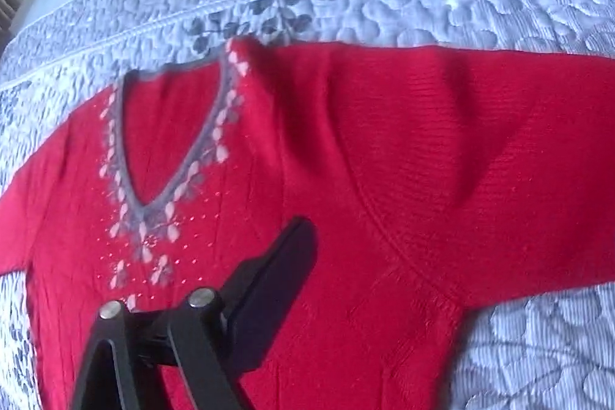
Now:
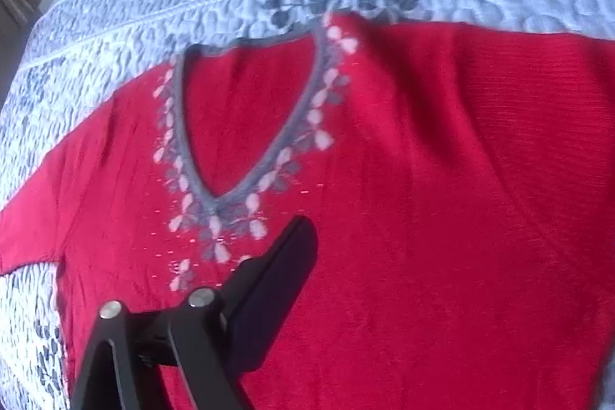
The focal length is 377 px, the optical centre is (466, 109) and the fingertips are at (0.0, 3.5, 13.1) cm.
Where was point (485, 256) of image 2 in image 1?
[339, 258]
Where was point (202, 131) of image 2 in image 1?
[136, 149]
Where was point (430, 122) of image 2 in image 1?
[303, 136]
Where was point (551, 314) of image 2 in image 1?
[393, 316]
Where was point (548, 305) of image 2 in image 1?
[391, 307]
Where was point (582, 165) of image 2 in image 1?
[428, 174]
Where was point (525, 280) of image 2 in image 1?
[371, 282]
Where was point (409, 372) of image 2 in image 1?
[280, 370]
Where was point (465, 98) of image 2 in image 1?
[333, 113]
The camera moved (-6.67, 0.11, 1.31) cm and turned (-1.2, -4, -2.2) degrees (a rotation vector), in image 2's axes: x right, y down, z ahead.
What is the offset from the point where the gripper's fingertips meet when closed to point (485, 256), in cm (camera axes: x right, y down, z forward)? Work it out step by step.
Same point in image 1: (339, 258)
Lens distortion: too large to triangulate
Estimated depth ~ 17.2 cm
Right of the camera ~ 0.9 cm
Down from the camera ~ 7.1 cm
Offset = (right, down, depth) - fingertips = (0.9, 7.1, 17.2) - (0.0, 3.5, 13.1) = (0.9, 3.6, 4.1) cm
Between the fingers? no
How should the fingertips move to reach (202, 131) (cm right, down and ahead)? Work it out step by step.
Same point in image 1: (136, 149)
Lens distortion: too large to triangulate
Estimated depth ~ 23.5 cm
Right of the camera ~ -20.1 cm
Down from the camera ~ 1.7 cm
Offset = (right, down, depth) - fingertips = (-20.1, 1.7, 23.5) - (0.0, 3.5, 13.1) = (-20.1, -1.8, 10.4) cm
Between the fingers? no
